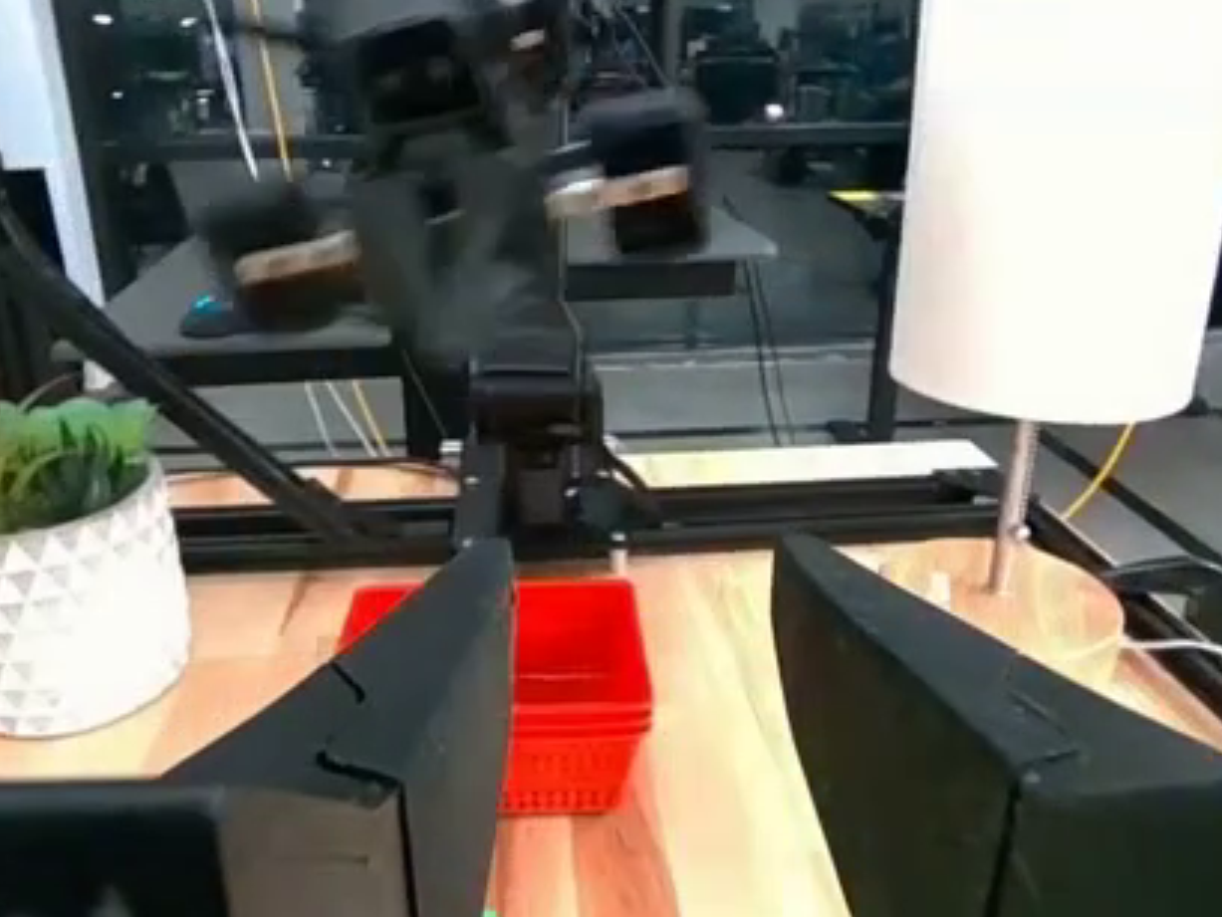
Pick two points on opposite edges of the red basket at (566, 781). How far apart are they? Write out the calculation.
Actual size ≈ 12.3 cm
Opposite edges: (572, 810), (591, 581)
Apparent size = √((591 − 572)² + (810 − 581)²) = 230 px
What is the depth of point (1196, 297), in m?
0.48
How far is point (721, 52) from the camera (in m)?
3.57
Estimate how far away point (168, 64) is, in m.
3.37
